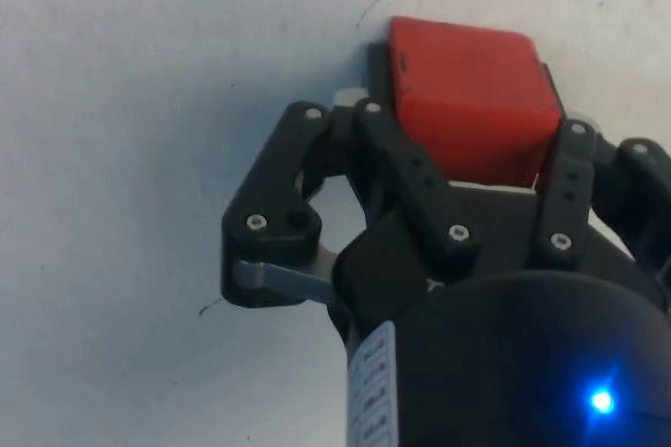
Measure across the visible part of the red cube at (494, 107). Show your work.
Actual span ≈ 4.8 cm
Opposite edges: (393, 93), (560, 116)
Apparent span = √((560 - 393)² + (116 - 93)²) = 169 px
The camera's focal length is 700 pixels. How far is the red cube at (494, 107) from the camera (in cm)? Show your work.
Distance = focal length · actual span / apparent span = 700 · 4.8 / 169 = 19.9 cm
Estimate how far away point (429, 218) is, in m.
0.149
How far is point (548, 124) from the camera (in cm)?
20.2
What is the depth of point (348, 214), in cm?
30.6
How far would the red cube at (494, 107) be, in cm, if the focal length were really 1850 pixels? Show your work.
Distance = focal length · actual span / apparent span = 1850 · 4.8 / 169 = 52.5 cm
